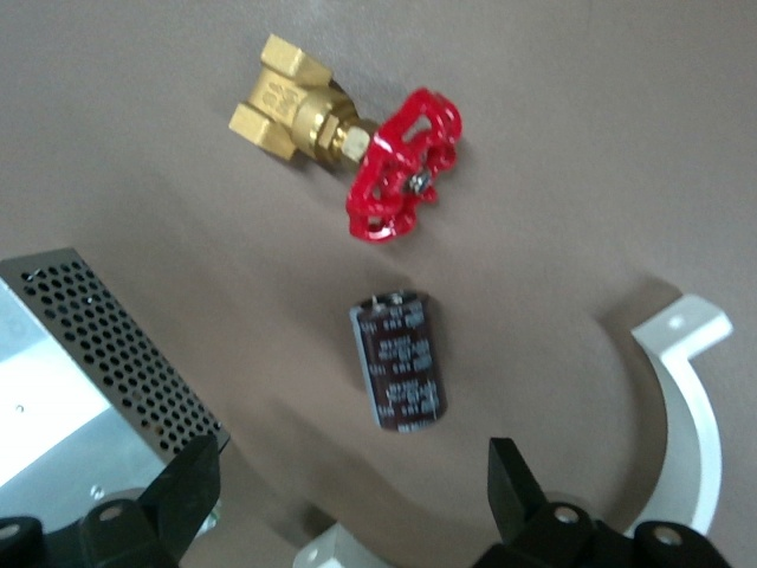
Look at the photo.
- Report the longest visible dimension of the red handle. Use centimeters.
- about 4.9cm
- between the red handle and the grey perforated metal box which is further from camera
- the grey perforated metal box
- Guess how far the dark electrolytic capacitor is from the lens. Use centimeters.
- about 16.1cm
